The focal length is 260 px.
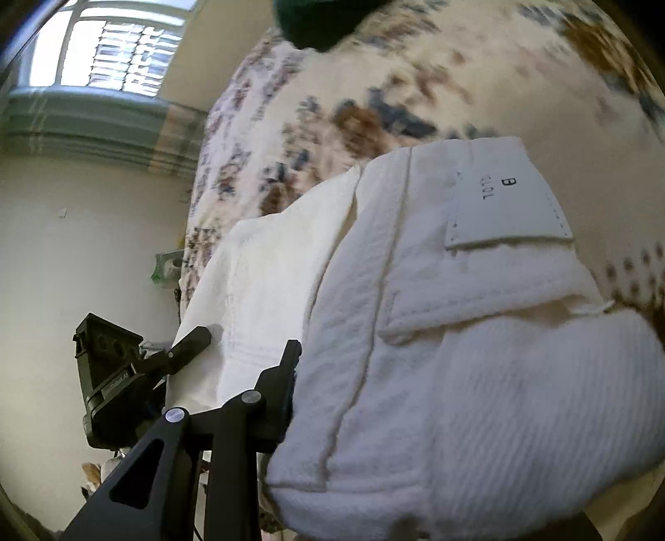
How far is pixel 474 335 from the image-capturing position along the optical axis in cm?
6.2

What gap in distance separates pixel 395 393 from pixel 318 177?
0.425 metres

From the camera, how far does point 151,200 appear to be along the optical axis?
6.938ft

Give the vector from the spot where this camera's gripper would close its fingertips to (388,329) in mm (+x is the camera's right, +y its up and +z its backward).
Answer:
(16, 22, 54)

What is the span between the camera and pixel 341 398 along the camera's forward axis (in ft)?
0.228

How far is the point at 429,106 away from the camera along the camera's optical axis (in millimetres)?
270

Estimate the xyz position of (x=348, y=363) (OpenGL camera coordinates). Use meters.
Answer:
(0.005, -0.025, -0.076)

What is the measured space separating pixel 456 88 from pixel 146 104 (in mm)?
2617

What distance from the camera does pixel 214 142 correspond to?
1131 millimetres

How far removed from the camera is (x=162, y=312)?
200.4 cm

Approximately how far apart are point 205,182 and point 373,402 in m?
1.288

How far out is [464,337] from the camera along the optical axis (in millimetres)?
63

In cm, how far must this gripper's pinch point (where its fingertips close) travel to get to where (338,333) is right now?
4.8

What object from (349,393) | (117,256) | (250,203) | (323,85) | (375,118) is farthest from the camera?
(117,256)

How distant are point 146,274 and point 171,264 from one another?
14.14 inches

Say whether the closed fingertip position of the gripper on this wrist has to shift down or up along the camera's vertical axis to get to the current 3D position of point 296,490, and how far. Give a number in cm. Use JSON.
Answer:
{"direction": "down", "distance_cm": 2.3}

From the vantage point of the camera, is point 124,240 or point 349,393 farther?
point 124,240

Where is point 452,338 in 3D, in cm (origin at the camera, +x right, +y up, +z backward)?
(3.5, -1.6, -6.6)

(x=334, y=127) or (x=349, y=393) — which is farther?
(x=334, y=127)

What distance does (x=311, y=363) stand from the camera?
0.276 ft

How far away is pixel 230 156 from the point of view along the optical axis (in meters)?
0.857

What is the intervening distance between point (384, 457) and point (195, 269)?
1.059 meters

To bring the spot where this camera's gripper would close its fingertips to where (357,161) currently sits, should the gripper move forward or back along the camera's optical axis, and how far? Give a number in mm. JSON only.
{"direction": "forward", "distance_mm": 232}

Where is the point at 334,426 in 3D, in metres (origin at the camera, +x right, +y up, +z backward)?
(0.001, -0.041, -0.064)

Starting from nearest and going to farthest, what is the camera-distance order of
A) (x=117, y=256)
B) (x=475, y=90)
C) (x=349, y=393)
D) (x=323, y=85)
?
(x=349, y=393) → (x=475, y=90) → (x=323, y=85) → (x=117, y=256)

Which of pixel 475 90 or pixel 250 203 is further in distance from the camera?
pixel 250 203

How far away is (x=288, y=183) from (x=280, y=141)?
6.50 inches
